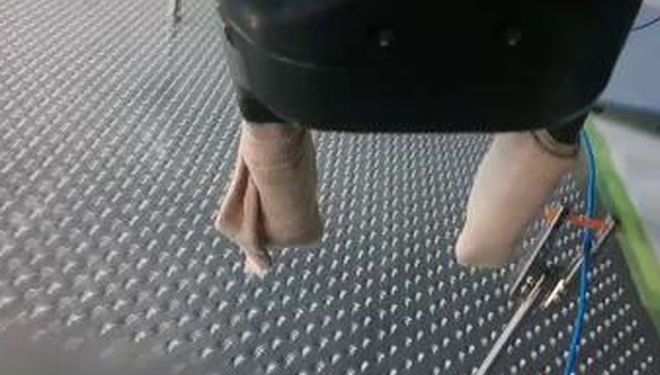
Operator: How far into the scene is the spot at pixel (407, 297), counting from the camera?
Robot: About 45.4 cm.
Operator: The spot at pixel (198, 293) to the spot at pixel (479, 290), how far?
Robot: I get 22.7 cm.
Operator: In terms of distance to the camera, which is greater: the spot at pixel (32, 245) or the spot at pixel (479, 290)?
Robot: It would be the spot at pixel (479, 290).
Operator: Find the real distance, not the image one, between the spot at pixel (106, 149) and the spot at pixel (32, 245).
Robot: About 12.5 cm, straight-line.
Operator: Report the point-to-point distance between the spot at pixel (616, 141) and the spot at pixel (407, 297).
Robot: Close to 55.8 cm.
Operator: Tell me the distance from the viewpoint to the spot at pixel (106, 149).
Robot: 50.6 cm.
